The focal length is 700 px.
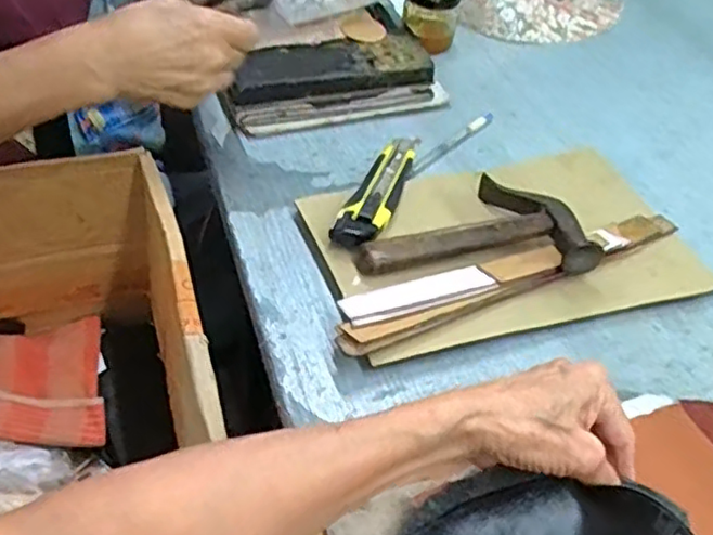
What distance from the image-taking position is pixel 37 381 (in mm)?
640

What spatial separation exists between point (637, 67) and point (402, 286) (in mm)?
494

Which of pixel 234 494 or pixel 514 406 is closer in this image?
pixel 234 494

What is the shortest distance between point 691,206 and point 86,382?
578 millimetres

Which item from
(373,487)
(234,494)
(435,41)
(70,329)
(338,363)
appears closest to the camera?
(234,494)

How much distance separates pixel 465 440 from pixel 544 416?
4.0 cm

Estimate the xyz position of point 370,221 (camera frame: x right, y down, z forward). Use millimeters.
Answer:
(10, -35, 534)

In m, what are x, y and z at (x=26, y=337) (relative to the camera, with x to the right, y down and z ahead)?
(-0.320, 0.068, 0.677)

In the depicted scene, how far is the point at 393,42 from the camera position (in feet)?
2.279

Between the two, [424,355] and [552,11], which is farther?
[552,11]

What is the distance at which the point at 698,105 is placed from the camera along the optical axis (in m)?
0.760

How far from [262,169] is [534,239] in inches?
9.61

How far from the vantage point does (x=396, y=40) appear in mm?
697

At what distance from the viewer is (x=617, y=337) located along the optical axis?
1.685 ft

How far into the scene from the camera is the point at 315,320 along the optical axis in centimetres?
49.8

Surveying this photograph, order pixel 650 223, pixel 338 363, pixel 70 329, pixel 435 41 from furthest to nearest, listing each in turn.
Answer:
pixel 435 41 > pixel 70 329 > pixel 650 223 > pixel 338 363

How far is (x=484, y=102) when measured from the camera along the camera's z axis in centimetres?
72.2

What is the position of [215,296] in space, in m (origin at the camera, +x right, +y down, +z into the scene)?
(-0.157, 0.032, 0.773)

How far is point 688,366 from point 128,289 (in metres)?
0.499

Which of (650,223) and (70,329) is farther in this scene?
(70,329)

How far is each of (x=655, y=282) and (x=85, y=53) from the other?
458 mm

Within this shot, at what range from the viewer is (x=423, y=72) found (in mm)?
688

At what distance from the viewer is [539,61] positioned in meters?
0.804
